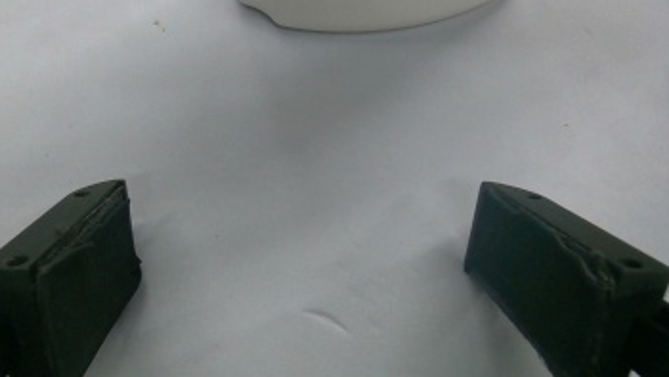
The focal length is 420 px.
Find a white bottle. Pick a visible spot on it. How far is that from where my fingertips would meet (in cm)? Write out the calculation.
Where the fingertips would meet: pixel (312, 218), depth ≈ 11.2 cm
White bottle: pixel (312, 4), depth ≈ 12.8 cm
Forward = object depth - fingertip depth = 12.8 - 11.2 = 1.6 cm
Right of the fingertips ≈ 0.2 cm
Down from the fingertips ≈ -6.6 cm
Straight-line distance = √(forward² + right² + down²) = √(1.6² + 0.2² + (-6.6)²) = 6.8 cm
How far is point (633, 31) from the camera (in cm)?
13.7
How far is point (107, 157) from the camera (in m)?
0.115
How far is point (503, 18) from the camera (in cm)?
13.9
